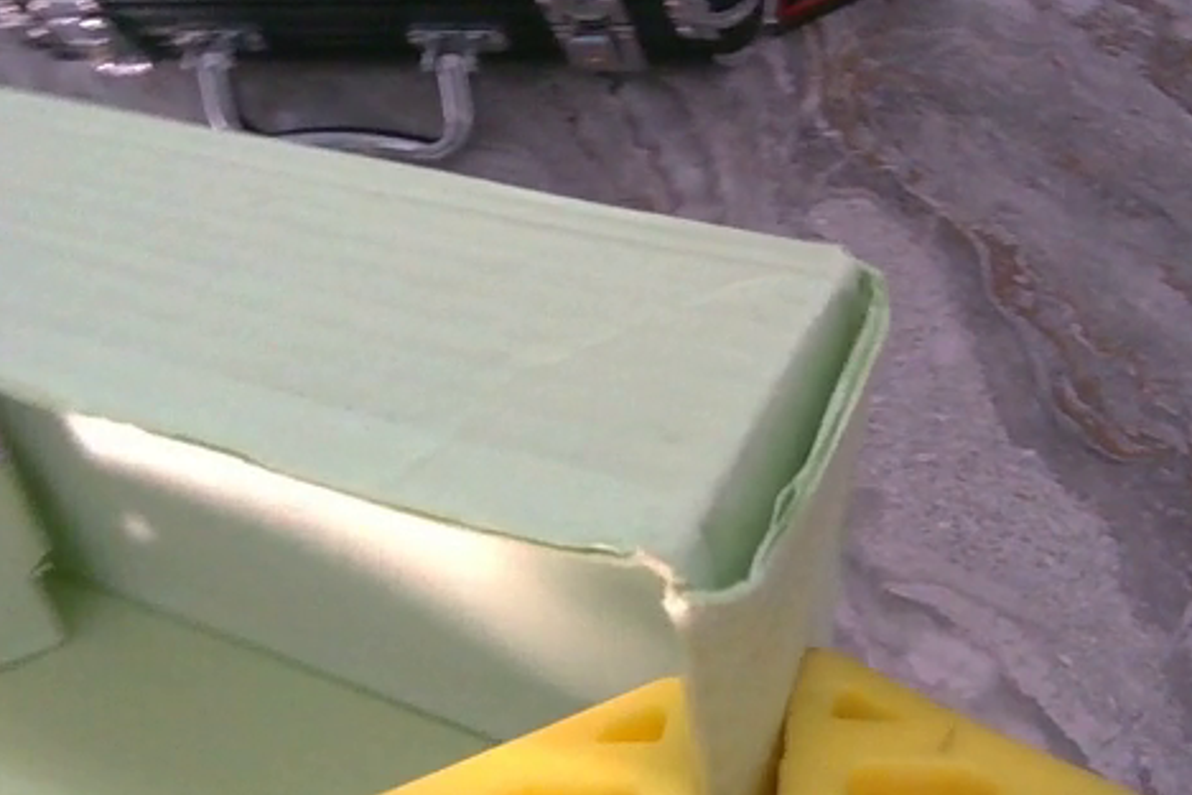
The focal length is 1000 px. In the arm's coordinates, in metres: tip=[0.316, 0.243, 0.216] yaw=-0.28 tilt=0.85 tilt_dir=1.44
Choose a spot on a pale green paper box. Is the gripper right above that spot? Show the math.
Pale green paper box: pixel (332, 470)
Where the gripper would land: (740, 719)
Error right in the image ~ -0.022 m
Error up in the image ~ 0.015 m
Image right, in the arm's axes = (cos(yaw), sin(yaw)) = (cos(-0.28), sin(-0.28)) = (0.961, -0.276)
Image up, in the arm's axes = (-sin(yaw), cos(yaw)) = (0.276, 0.961)
Move = error right * image right + error up * image up = -0.022 * (0.961, -0.276) + 0.015 * (0.276, 0.961) = (-0.017, 0.020) m
Target = tip + move = (0.316, 0.243) + (-0.017, 0.020) = (0.299, 0.263) m
Length of the move = sqrt((-0.017)**2 + 0.020**2) = 0.026 m
Lined up (within 0.02 m)? 0.026 >= 0.02, so no
